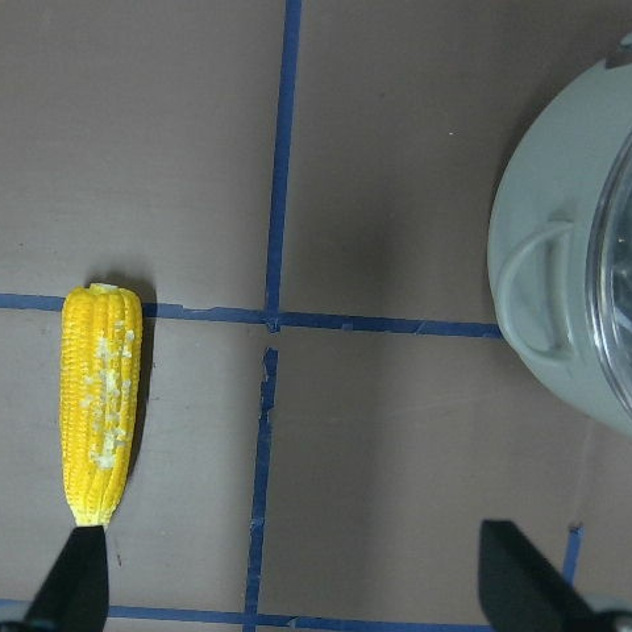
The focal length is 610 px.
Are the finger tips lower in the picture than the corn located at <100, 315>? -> yes
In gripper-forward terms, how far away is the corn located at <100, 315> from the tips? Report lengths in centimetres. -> about 22.4 centimetres
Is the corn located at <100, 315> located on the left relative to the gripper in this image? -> yes
